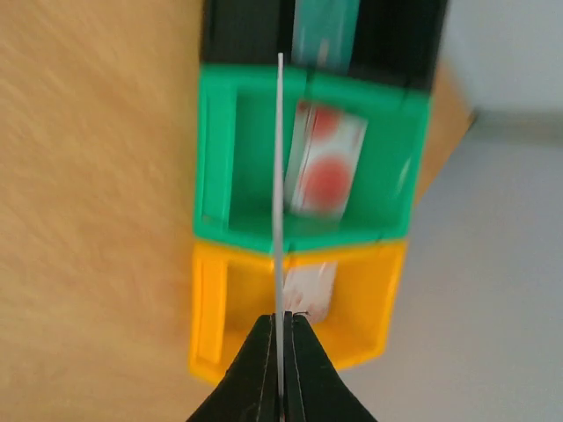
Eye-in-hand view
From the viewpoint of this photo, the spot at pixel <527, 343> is 30.6 centimeters away.
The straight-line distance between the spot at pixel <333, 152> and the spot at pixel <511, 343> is 23.9 centimeters.
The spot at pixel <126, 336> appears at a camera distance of 28.2 centimeters.
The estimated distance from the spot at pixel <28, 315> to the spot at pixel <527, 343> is 40.7 centimeters.
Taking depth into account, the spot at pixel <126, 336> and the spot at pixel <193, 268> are 8.6 centimeters apart.
